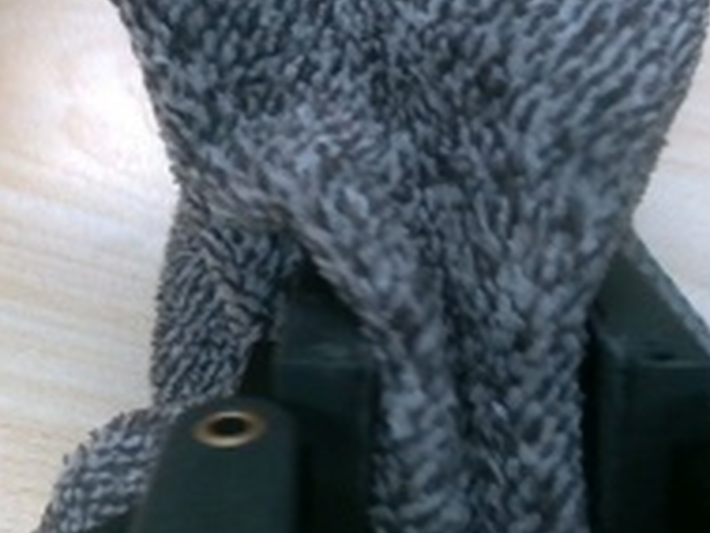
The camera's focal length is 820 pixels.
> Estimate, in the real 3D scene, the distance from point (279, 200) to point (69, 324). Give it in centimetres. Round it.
My estimate is 8cm.
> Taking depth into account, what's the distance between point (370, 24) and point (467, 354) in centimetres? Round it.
I'd say 3cm.
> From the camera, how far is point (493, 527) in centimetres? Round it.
I'd say 8cm.
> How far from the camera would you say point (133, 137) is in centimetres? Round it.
Somewhere near 16cm.
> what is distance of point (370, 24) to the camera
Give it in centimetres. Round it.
The camera is 8cm from point (370, 24).
